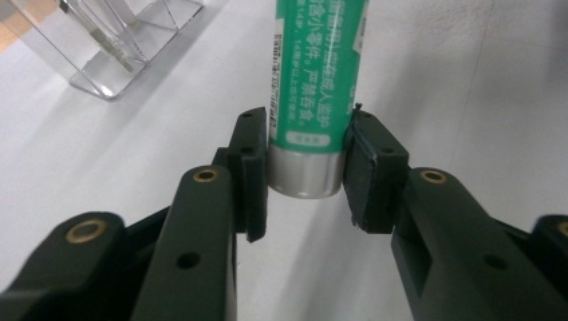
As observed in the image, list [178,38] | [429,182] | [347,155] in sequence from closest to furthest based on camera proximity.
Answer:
[429,182], [347,155], [178,38]

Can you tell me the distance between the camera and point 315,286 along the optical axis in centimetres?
14.1

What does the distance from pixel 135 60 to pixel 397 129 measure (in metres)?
0.20

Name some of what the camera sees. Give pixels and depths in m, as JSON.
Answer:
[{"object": "green plastic tube", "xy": [316, 74], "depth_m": 0.087}]

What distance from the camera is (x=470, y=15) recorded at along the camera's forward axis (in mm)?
217

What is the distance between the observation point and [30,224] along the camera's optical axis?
0.587 feet

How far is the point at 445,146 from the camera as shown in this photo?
0.17 m

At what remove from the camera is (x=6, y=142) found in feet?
0.71

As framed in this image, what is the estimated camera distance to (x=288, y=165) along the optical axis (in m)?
0.10

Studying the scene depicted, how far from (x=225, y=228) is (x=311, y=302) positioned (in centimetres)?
9.7

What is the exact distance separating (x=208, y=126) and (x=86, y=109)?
0.343ft

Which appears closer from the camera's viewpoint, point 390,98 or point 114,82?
point 390,98

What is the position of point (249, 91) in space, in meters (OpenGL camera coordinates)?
(-0.024, 0.049, -0.208)

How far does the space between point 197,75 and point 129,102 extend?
0.181ft

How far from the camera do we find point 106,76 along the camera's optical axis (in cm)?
20.9

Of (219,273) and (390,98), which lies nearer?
(219,273)

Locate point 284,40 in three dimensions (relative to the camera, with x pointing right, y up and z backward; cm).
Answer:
(0.0, 3.7, -8.8)

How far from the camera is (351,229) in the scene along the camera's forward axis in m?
0.15
